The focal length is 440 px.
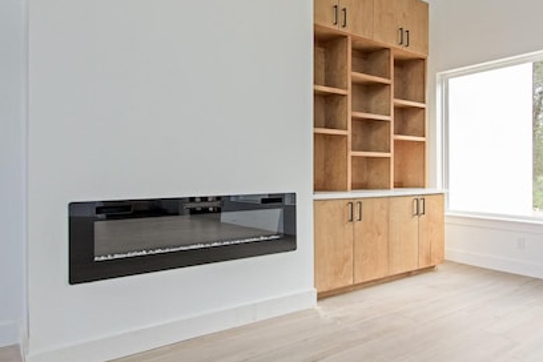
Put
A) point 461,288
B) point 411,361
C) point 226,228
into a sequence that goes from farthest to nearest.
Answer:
1. point 461,288
2. point 226,228
3. point 411,361

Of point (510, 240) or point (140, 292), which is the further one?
point (510, 240)

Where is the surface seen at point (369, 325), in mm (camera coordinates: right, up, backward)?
(642, -930, -2860)

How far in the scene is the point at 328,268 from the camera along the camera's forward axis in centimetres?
344

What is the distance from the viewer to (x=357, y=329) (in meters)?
2.80

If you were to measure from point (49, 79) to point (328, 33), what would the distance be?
226 cm

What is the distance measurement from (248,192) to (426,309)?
1.54 meters

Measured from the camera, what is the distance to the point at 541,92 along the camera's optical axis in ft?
12.5

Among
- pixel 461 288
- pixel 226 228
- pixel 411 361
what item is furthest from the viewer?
pixel 461 288

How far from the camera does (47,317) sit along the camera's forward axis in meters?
2.37

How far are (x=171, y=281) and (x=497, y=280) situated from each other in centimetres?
286

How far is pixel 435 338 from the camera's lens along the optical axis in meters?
2.60

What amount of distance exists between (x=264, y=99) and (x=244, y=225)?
0.86m

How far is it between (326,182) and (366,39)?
138 centimetres

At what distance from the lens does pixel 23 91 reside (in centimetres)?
279

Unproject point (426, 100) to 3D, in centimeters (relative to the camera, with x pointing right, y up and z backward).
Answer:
(171, 89, -460)

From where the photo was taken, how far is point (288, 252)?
3.16m

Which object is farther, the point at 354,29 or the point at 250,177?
the point at 354,29

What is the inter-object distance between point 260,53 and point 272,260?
4.66ft

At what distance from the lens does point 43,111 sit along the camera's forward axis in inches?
90.3

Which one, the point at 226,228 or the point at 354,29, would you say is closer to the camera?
the point at 226,228

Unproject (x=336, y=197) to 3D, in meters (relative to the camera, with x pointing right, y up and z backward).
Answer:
(0.52, -0.13, -3.43)

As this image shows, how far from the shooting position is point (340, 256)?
3.50 m
